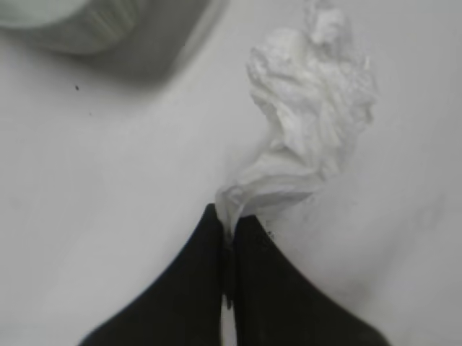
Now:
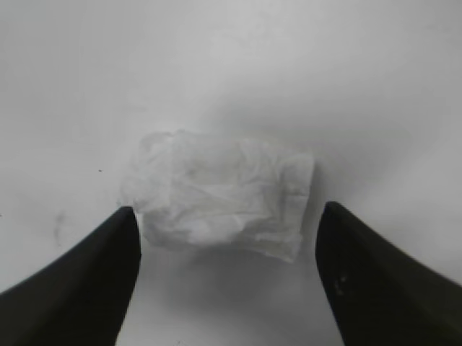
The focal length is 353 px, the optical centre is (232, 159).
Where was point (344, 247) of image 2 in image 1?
on the gripper
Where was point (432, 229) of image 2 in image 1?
[25, 213]
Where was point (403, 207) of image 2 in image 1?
[4, 203]
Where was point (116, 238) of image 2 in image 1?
on the gripper
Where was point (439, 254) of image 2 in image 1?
[33, 227]
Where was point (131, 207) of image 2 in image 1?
on the gripper
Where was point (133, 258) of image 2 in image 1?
on the gripper
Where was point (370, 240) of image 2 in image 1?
on the gripper
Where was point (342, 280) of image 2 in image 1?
on the gripper
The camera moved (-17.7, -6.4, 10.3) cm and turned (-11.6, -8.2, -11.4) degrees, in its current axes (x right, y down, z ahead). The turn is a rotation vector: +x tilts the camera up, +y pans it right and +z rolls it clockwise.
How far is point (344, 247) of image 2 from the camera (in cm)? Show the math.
In image 1: it moves with the camera, so can't triangulate
Depth ≈ 9.7 cm
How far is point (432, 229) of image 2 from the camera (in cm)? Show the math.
In image 1: (25, 213)
Lens distortion: small
With the camera's turn undone = (25, 213) rotated by (11.6, 8.2, 11.4) degrees = (89, 106)
Shift in x = 89 - 432 = -343 px
Pixels from centre = 89 - 232 = -143 px
Depth = (focal length × move right - pixels from centre × move ahead) / shift = (353 × (-17.7) - (-143) × 10.3) / (-343) = (-6248.1 - (-1472.9)) / (-343) = -4775.2 / (-343) = 13.9 cm
